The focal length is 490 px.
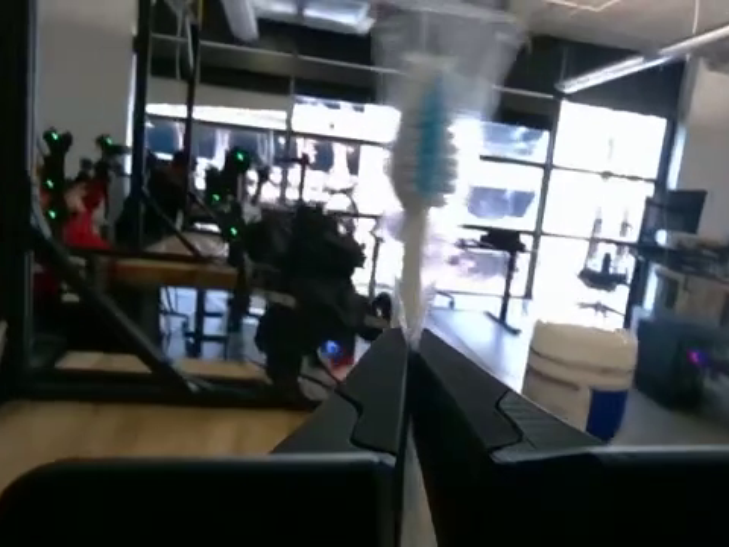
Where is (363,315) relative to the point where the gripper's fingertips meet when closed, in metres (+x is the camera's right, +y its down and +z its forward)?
(-0.012, 0.028, 0.427)

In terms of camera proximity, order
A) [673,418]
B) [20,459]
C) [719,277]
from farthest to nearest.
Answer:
[719,277]
[673,418]
[20,459]

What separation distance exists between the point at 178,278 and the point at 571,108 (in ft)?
12.857

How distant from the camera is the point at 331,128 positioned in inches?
175.92

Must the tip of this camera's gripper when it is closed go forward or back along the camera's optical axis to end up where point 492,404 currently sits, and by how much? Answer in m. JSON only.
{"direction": "back", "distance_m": 0.039}

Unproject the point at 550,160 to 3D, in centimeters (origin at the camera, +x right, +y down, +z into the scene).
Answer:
(168.7, -102.6, 443.4)

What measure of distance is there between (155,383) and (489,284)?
402.1 cm

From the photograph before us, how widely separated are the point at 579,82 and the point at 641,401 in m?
2.841

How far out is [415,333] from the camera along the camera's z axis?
0.100 meters

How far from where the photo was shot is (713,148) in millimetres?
3716

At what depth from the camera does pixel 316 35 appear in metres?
4.341

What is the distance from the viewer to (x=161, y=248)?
6.139 feet

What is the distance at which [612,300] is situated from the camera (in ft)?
13.310

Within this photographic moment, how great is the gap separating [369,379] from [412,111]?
0.060m

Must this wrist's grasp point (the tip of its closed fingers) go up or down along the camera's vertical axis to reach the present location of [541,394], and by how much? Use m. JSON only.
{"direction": "down", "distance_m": 0.107}

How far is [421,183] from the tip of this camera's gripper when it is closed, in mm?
37

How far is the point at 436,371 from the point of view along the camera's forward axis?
8.3cm

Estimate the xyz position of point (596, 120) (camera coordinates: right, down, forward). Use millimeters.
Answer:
(2045, -1347, 4295)

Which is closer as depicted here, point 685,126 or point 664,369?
point 664,369

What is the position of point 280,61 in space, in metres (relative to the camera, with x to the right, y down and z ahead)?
(-0.742, -1.864, 4.312)

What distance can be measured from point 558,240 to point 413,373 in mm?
4676

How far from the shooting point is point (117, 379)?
713 mm

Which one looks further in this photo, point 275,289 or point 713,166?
point 713,166

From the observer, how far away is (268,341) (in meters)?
0.717

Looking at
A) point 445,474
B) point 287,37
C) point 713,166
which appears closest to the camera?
point 445,474

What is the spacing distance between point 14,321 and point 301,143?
13.113ft

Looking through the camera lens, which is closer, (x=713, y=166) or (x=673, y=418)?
(x=673, y=418)
